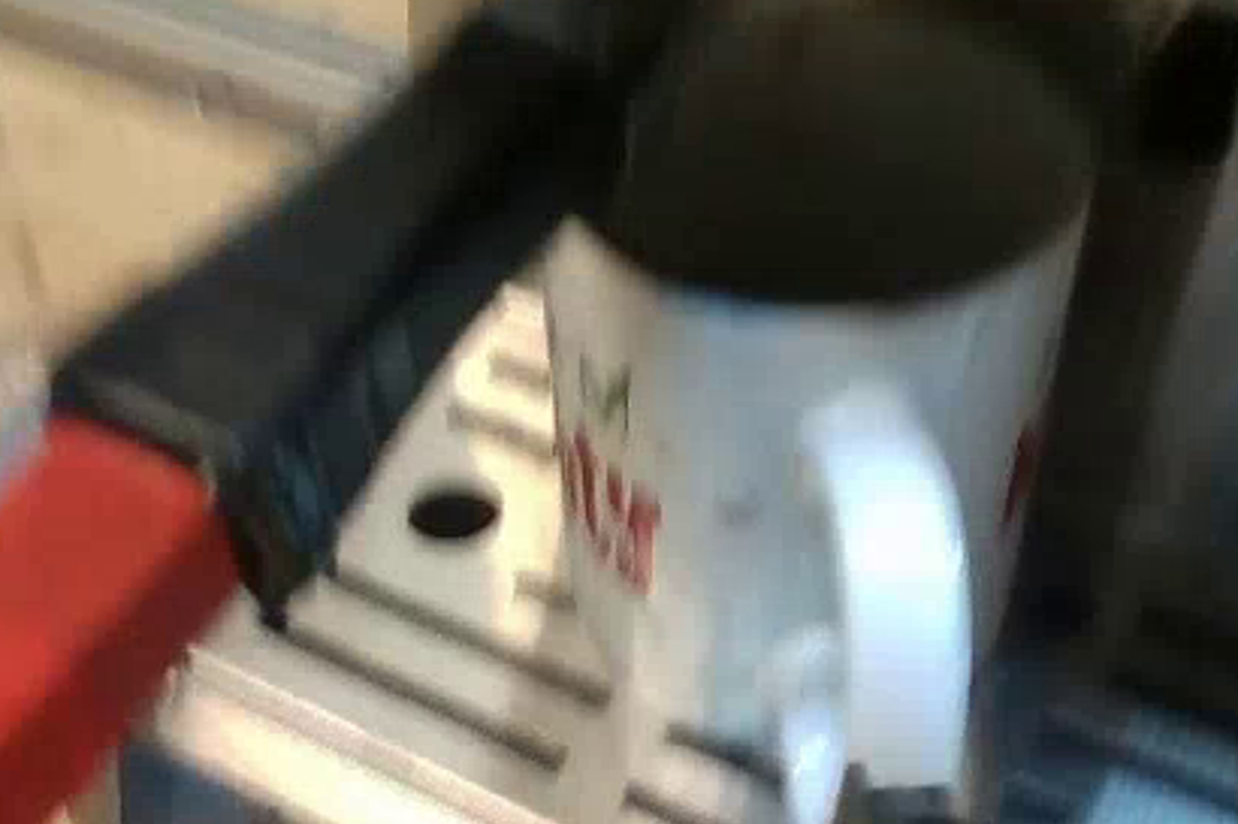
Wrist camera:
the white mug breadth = 3.1 in
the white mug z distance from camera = 9.9 in
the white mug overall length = 4.8 in
